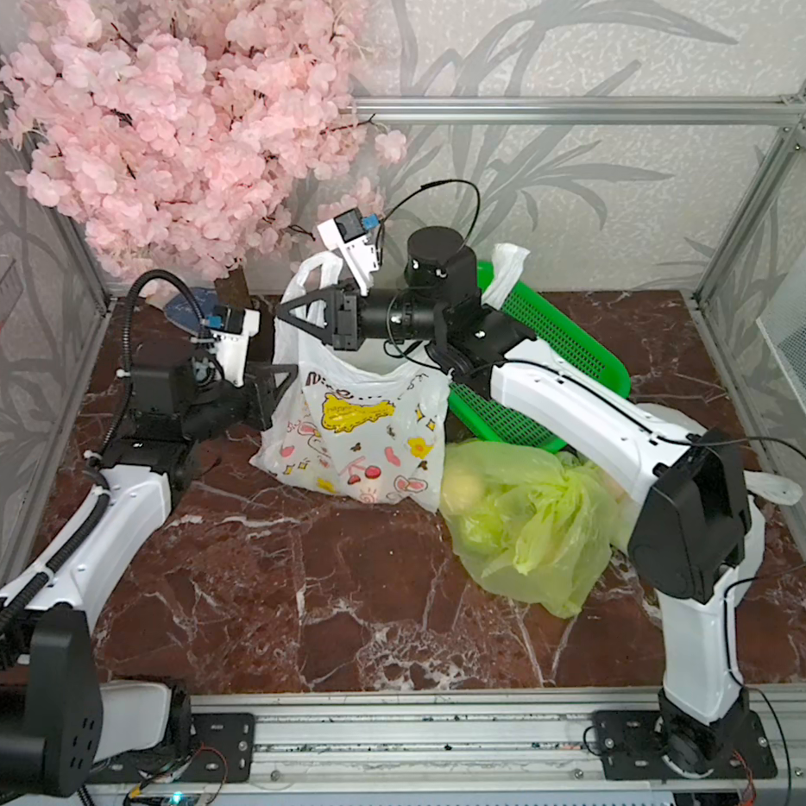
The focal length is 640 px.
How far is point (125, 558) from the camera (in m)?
0.540
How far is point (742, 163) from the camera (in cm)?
106.2
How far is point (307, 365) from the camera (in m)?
0.764
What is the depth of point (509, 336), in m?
0.633
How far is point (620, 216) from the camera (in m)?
1.149
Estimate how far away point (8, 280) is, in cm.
75.7
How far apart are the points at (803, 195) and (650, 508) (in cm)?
77.3
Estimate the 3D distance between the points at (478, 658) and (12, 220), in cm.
93.8
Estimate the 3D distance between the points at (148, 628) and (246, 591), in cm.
13.4
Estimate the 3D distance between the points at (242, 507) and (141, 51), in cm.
62.7
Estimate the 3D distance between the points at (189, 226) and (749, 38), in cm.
82.8
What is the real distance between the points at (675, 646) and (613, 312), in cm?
71.7
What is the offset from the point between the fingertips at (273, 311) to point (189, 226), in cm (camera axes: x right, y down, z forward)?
-12.5, -11.6, 9.8
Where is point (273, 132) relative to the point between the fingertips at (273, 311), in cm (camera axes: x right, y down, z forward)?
-0.3, -21.1, 2.1
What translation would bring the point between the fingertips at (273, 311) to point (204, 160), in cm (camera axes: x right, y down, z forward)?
-9.6, -19.1, 6.2
